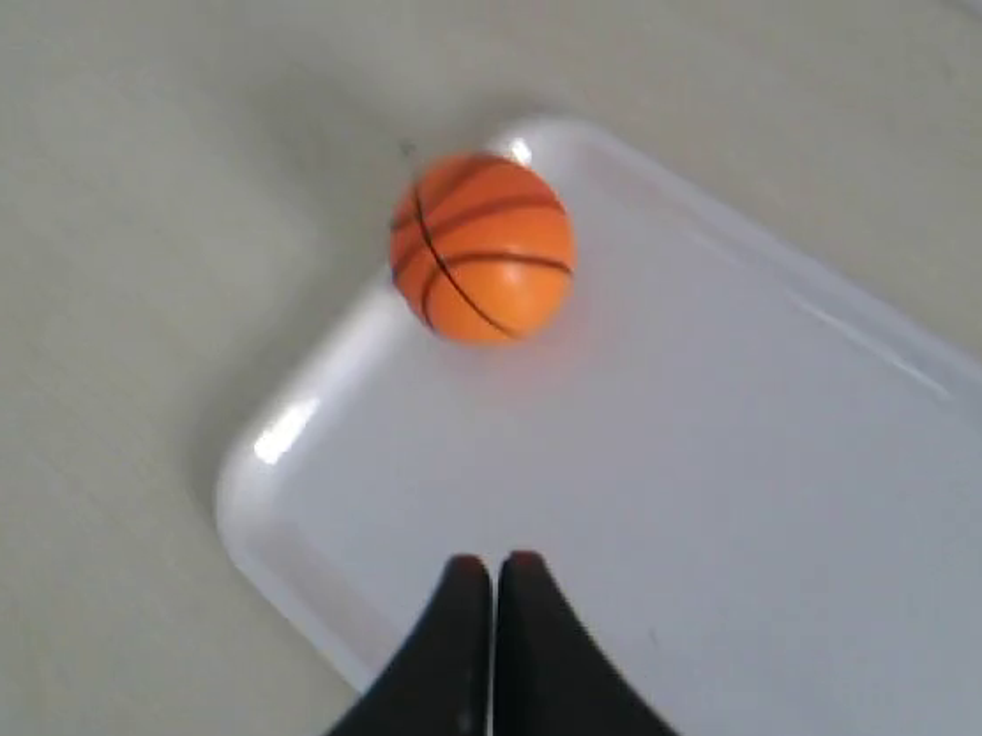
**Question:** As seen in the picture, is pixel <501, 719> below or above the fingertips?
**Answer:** In the picture, pixel <501, 719> is below the fingertips.

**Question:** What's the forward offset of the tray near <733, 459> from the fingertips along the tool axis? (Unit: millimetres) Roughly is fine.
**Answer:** Around 151 mm to go.

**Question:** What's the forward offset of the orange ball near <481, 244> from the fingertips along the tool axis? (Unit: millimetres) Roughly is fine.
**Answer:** Around 149 mm to go.

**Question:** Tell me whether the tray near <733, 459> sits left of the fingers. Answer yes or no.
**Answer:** no

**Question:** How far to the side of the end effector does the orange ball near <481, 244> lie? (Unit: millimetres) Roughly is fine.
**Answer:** Should be 3 mm left.

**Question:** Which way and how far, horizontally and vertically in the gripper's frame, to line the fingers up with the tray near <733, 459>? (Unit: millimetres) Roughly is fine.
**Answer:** The gripper should go 77 mm right and 47 mm down.

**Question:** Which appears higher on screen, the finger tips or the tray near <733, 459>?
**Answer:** The tray near <733, 459> is higher in the frame.

